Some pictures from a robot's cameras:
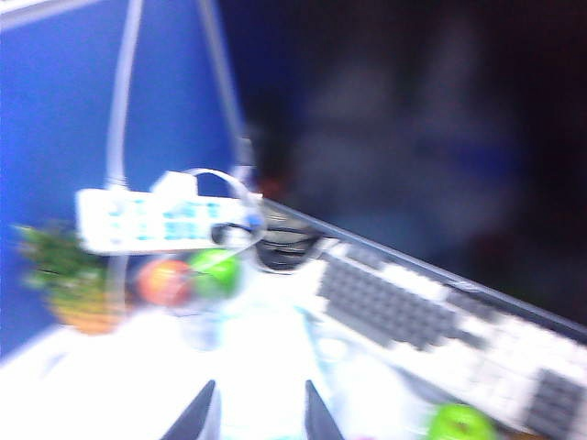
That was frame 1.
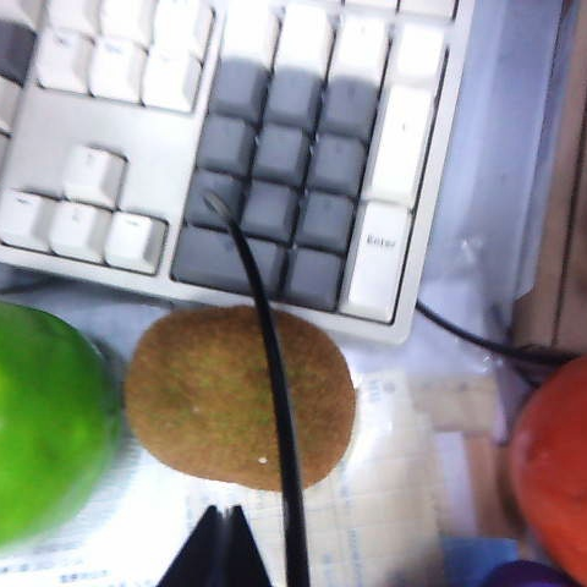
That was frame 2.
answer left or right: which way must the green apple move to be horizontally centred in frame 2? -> right
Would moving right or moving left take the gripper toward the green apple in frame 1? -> right
